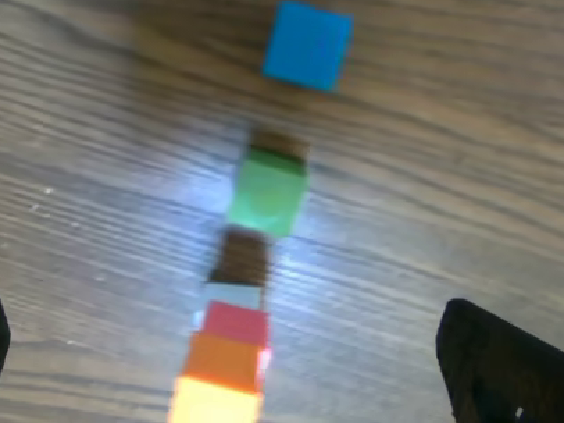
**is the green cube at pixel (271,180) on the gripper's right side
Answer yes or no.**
Yes

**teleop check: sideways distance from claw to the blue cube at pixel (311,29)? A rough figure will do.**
3 cm to the right

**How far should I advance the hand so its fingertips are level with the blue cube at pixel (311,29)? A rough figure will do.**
About 9 cm

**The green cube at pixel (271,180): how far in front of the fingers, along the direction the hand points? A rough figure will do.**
About 8 cm

